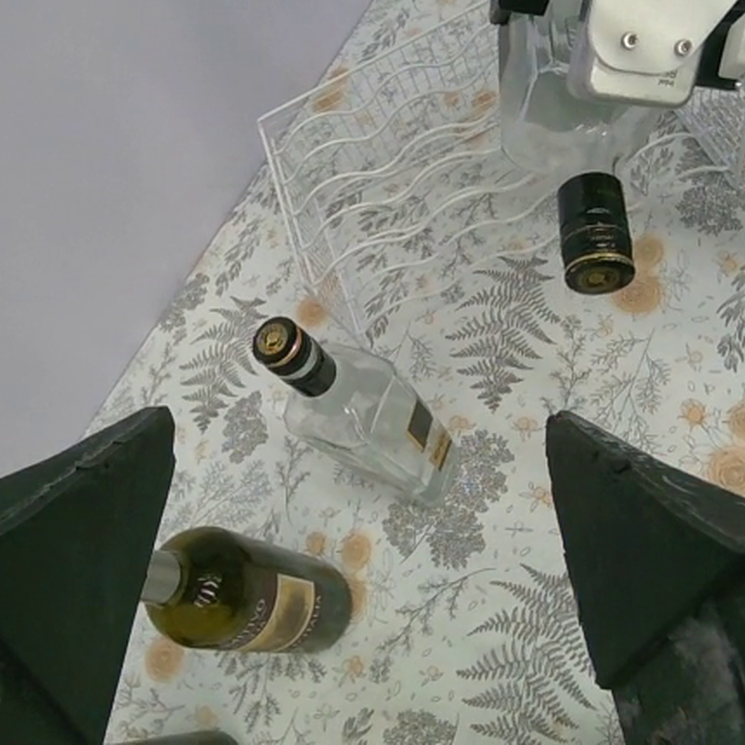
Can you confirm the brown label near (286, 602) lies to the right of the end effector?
No
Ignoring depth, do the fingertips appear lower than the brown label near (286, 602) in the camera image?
No.
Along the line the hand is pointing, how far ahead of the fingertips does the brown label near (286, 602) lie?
0.076 m forward.
